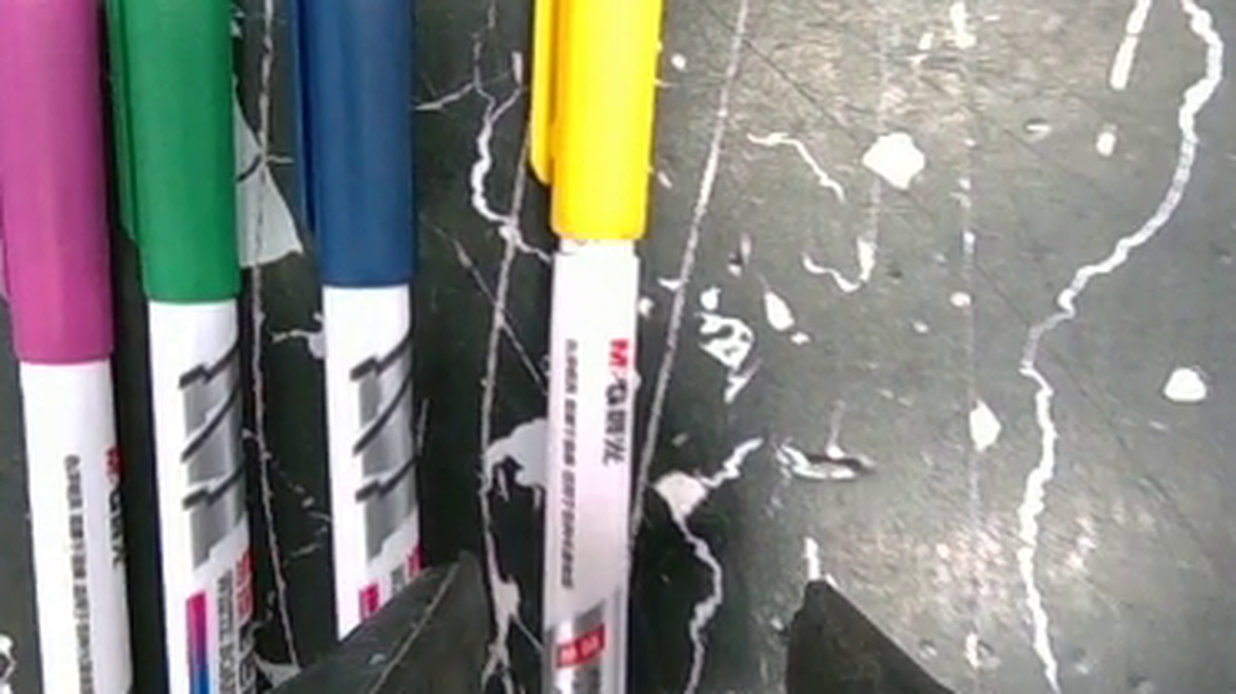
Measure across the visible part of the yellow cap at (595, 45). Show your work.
Physical size: about 1.4 cm
Opposite edges: (532, 41), (655, 50)
Size in the image = sqrt((655 - 532)^2 + (50 - 41)^2) = 123 px
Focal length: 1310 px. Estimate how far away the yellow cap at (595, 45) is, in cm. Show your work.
Depth = focal length * physical size / size in the image = 1310 * 1.4 / 123 = 14.9 cm
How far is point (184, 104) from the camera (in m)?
0.14
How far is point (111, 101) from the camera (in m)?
0.15
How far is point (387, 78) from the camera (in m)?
0.14
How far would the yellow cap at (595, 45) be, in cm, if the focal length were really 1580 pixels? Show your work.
Depth = focal length * physical size / size in the image = 1580 * 1.4 / 123 = 18.0 cm
